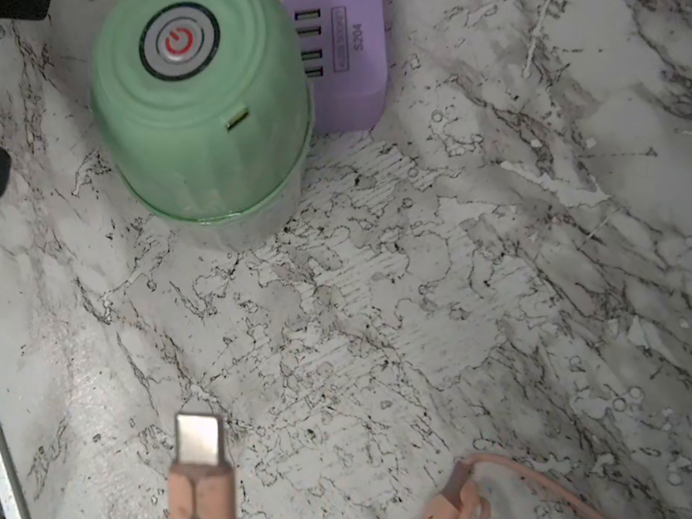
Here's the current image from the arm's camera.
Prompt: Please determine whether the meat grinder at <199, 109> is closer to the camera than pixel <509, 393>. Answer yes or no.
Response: Yes

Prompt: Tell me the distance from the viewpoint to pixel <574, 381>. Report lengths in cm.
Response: 27.4

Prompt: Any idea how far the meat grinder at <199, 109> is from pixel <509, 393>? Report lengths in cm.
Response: 18.7

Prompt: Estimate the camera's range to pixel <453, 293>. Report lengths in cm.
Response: 28.3

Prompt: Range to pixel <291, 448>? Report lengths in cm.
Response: 25.8

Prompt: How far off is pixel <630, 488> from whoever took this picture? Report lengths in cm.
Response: 26.2

